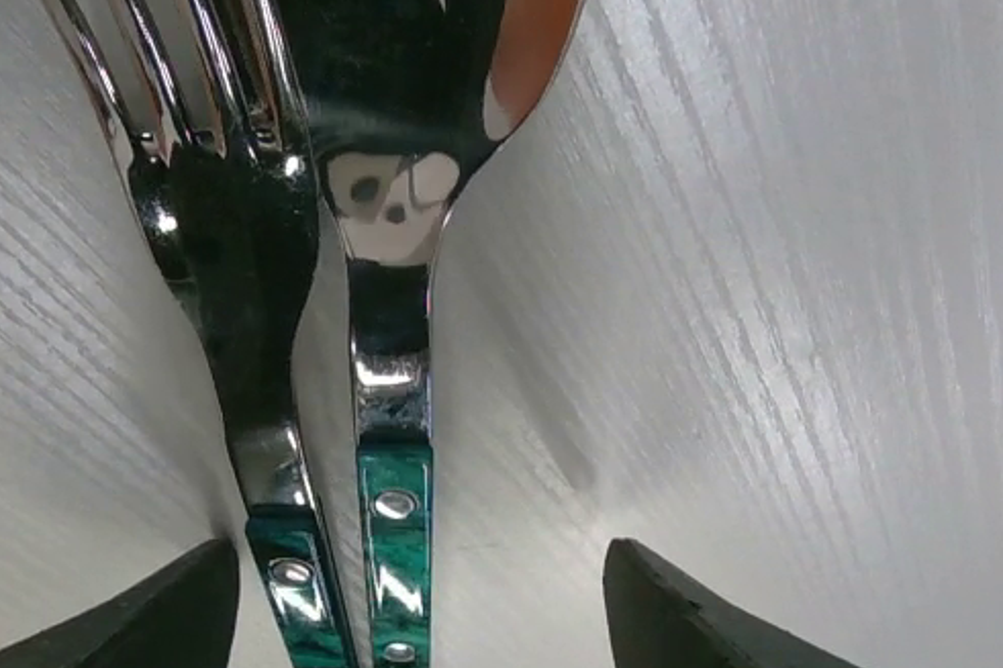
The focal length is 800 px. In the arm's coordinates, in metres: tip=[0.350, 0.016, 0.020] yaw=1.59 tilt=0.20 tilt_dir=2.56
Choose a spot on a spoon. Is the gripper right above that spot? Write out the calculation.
Spoon: pixel (427, 50)
Going straight down, the gripper lands at: (418, 552)
Gap right in the image ~ 0.000 m
Gap up in the image ~ 0.090 m
Image right, in the arm's axes = (cos(yaw), sin(yaw)) = (cos(1.59), sin(1.59)) = (-0.019, 1.000)
Image up, in the arm's axes = (-sin(yaw), cos(yaw)) = (-1.000, -0.019)
Move = gap right * image right + gap up * image up = 0.000 * (-0.019, 1.000) + 0.090 * (-1.000, -0.019) = (-0.090, -0.002) m
New position = tip + move = (0.350, 0.016) + (-0.090, -0.002) = (0.260, 0.014) m
Distance to move = sqrt((-0.090)**2 + (-0.002)**2) = 0.090 m
Lined up (within 0.02 m)? 0.090 >= 0.02, so no
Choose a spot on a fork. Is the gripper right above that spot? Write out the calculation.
Fork: pixel (219, 186)
Going straight down, the gripper lands at: (418, 552)
Gap right in the image ~ -0.024 m
Gap up in the image ~ 0.074 m
Image right, in the arm's axes = (cos(yaw), sin(yaw)) = (cos(1.59), sin(1.59)) = (-0.019, 1.000)
Image up, in the arm's axes = (-sin(yaw), cos(yaw)) = (-1.000, -0.019)
Move = gap right * image right + gap up * image up = -0.024 * (-0.019, 1.000) + 0.074 * (-1.000, -0.019) = (-0.074, -0.025) m
New position = tip + move = (0.350, 0.016) + (-0.074, -0.025) = (0.276, -0.009) m
Distance to move = sqrt((-0.074)**2 + (-0.025)**2) = 0.078 m
Lined up (within 0.02 m)? 0.078 >= 0.02, so no
